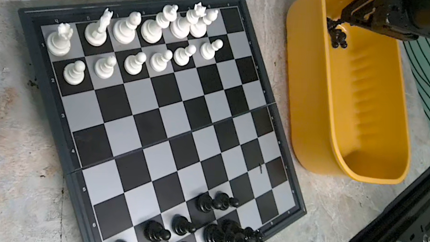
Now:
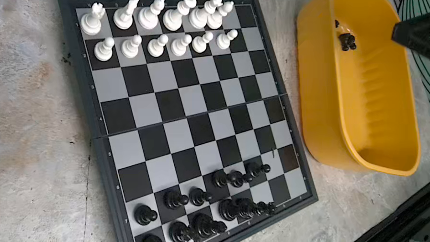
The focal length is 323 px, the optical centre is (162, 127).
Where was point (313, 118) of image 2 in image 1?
[302, 125]
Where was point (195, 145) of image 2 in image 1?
[178, 169]
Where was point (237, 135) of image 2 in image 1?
[223, 153]
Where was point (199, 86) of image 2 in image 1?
[182, 103]
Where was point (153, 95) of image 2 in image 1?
[132, 118]
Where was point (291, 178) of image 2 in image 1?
[279, 193]
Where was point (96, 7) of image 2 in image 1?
[63, 28]
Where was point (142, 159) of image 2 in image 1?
[120, 191]
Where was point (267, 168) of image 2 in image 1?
[254, 185]
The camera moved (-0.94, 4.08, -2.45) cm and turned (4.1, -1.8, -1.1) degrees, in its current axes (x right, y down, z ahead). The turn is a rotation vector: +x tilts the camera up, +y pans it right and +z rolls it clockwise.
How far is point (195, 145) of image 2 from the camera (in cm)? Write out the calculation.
In image 1: (178, 169)
Lens distortion: small
With the camera's turn undone = (178, 169) rotated by (-4.1, 1.8, 1.1) degrees = (187, 193)
Shift in y = 193 − 145 = 48 px
Pixels from centre = 193 − 127 = 66 px
Depth = (focal length × move down − pixels from centre × move ahead) ÷ shift = (323 × 4.08 − 66 × (-2.45)) ÷ 48 = (1317.84 − (-161.7)) ÷ 48 = 1479.54 ÷ 48 = 30.8 cm
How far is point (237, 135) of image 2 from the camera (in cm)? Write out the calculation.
In image 1: (223, 153)
Lens distortion: small
With the camera's turn undone = (223, 153) rotated by (-4.1, 1.8, 1.1) degrees = (233, 178)
Shift in y = 178 − 135 = 43 px
Pixels from centre = 178 − 127 = 51 px
Depth = (focal length × move down − pixels from centre × move ahead) ÷ shift = (323 × 4.08 − 51 × (-2.45)) ÷ 43 = (1317.84 − (-124.95)) ÷ 43 = 1442.79 ÷ 43 = 33.6 cm
